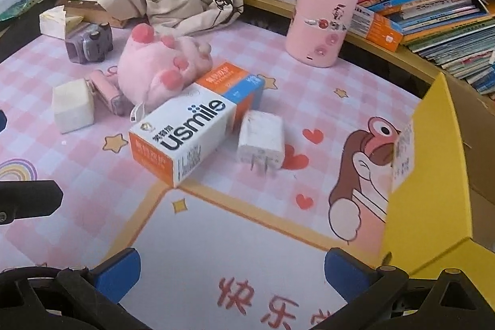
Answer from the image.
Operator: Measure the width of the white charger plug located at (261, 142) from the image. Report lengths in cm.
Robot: About 4.3 cm, judging by the image.
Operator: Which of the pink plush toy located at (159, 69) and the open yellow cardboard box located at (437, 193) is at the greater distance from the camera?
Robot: The pink plush toy, by depth.
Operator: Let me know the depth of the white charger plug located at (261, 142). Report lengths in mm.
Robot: About 272 mm from the camera.
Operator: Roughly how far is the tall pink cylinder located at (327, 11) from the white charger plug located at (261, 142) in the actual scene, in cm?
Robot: About 23.1 cm, straight-line.
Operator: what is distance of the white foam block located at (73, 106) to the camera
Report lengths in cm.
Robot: Looks like 27.0 cm.
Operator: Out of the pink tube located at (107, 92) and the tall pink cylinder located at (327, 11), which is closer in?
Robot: The pink tube is closer to the camera.
